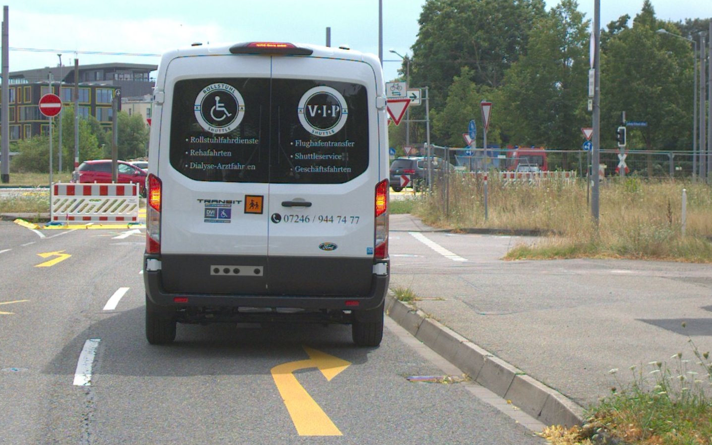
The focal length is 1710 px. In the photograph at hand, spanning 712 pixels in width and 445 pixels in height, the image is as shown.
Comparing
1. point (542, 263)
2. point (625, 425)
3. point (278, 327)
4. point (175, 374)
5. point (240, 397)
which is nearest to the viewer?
point (625, 425)

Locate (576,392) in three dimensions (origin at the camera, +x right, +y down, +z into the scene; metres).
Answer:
(1.39, 1.07, 10.80)

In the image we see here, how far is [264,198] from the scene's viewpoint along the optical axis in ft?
42.7

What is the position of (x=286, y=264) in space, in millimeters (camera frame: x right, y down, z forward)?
(-533, 314, 13010)

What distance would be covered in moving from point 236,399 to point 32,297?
8187 millimetres

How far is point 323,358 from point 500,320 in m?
2.33

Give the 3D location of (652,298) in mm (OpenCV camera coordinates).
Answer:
(3046, 781, 17622)

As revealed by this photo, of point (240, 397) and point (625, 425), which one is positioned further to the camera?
point (240, 397)

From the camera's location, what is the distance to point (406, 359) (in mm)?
13871

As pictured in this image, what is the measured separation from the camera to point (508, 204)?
42.4 meters

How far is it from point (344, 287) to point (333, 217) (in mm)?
542

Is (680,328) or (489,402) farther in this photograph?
(680,328)

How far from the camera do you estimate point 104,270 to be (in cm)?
2332

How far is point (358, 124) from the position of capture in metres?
13.1

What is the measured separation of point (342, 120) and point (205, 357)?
85.3 inches

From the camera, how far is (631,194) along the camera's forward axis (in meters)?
44.3

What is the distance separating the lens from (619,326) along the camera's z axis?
48.9 ft

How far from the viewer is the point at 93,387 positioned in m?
11.7

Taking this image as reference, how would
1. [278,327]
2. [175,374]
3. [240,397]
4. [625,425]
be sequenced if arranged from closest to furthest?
[625,425]
[240,397]
[175,374]
[278,327]

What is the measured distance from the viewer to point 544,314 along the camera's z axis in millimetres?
15916

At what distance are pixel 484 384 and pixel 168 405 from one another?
8.71 ft

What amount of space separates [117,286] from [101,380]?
27.2ft

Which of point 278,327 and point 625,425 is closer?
point 625,425
